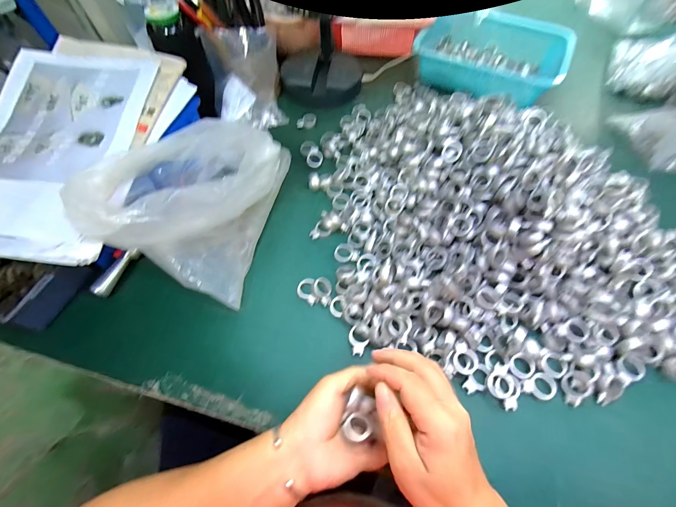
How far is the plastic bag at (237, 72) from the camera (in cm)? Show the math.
Opposite edges: (243, 27), (260, 128)
Actual size ~ 17.6 cm
Apparent size = sqrt((260 - 243)**2 + (128 - 27)**2) = 102 px
Focal length ~ 310 px
Distance = focal length * actual size / apparent size = 310 * 17.6 / 102 = 53.5 cm
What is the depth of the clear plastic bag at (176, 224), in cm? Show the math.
Opposite edges: (63, 185), (248, 272)
Actual size ~ 27.0 cm
Apparent size = sqrt((248 - 63)**2 + (272 - 185)**2) = 204 px
Distance = focal length * actual size / apparent size = 310 * 27.0 / 204 = 41.0 cm
